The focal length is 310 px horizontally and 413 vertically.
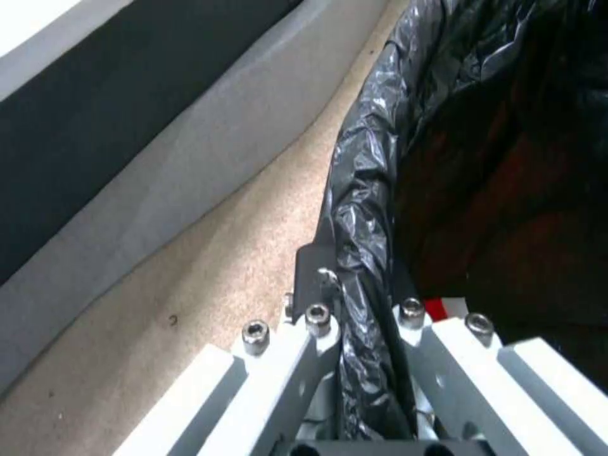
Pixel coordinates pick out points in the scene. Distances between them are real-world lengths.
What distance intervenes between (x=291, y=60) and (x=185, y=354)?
0.40 m

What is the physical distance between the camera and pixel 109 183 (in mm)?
424

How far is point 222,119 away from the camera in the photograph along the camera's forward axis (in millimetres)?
493

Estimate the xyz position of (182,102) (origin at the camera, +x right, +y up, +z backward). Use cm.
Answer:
(-17.6, 14.0, -43.8)

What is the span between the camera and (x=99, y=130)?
35.4 centimetres

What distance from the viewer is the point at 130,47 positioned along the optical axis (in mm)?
344

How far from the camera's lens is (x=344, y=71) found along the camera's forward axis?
0.70 meters

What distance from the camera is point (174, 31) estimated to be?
384 mm

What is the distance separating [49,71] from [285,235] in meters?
0.31

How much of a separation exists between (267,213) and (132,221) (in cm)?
21.1

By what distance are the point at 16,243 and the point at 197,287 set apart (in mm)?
213

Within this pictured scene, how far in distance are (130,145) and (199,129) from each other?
106 mm

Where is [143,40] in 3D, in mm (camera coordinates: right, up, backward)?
(-188, 168, -354)

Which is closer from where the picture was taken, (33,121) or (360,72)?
(33,121)

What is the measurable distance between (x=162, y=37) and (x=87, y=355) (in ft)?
1.17

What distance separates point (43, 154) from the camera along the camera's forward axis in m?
0.31

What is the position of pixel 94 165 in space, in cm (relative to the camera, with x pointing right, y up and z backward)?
(-25.4, 6.1, -36.7)

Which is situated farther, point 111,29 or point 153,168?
point 153,168

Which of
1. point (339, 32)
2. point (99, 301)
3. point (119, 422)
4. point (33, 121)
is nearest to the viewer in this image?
point (33, 121)

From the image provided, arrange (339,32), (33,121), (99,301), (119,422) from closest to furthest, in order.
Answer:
(33,121) → (119,422) → (99,301) → (339,32)

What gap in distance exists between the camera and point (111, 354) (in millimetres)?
441

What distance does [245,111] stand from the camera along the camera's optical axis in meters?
0.51

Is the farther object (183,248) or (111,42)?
(183,248)
